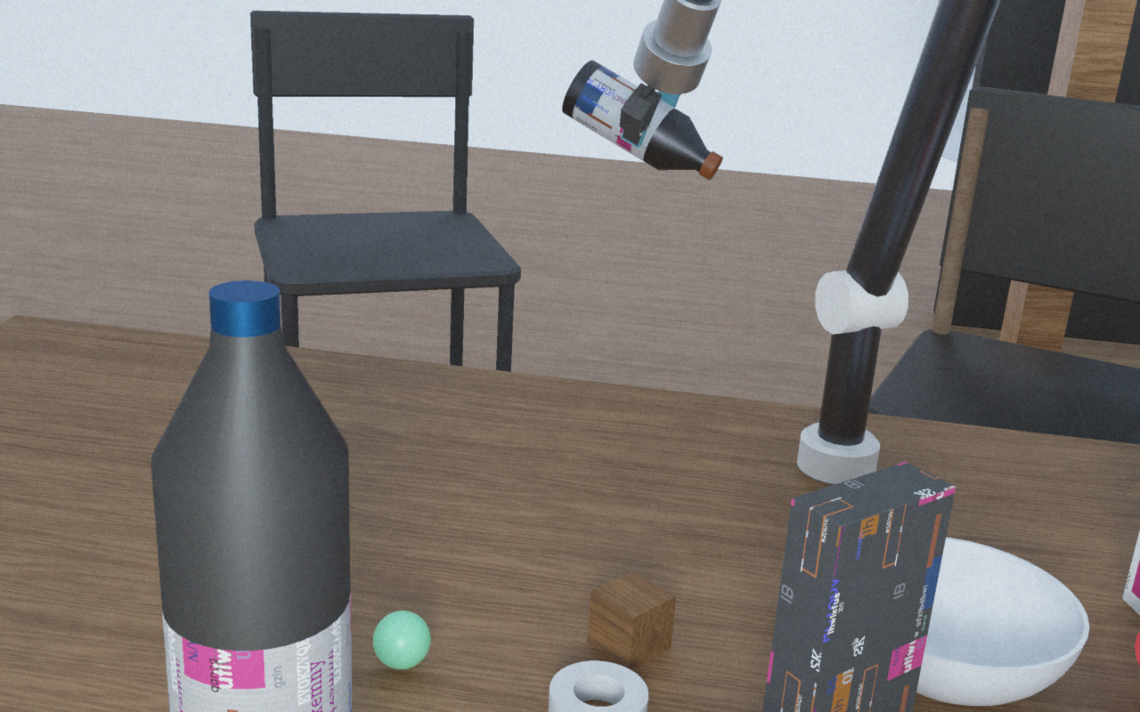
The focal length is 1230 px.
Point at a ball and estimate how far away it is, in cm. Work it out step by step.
Pixel: (402, 640)
Edge pixels: (402, 610), (402, 668)
Span in pixels = 668 - 610 = 58 px
Physical span ~ 3.6 cm
Depth = focal length * physical span / span in pixels = 1230 * 3.6 / 58 = 76.3 cm
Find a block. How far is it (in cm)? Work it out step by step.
Pixel: (631, 619)
Edge pixels: (628, 667), (635, 572)
Span in pixels = sqrt((635 - 628)**2 + (667 - 572)**2) = 95 px
Physical span ~ 6.5 cm
Depth = focal length * physical span / span in pixels = 1230 * 6.5 / 95 = 84.2 cm
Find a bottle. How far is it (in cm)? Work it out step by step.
Pixel: (253, 525)
Edge pixels: (154, 498), (349, 495)
Span in pixels = sqrt((349 - 154)**2 + (498 - 495)**2) = 195 px
Physical span ~ 8.5 cm
Depth = focal length * physical span / span in pixels = 1230 * 8.5 / 195 = 53.6 cm
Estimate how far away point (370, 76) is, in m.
2.35
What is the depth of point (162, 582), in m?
0.56
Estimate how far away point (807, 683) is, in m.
0.68
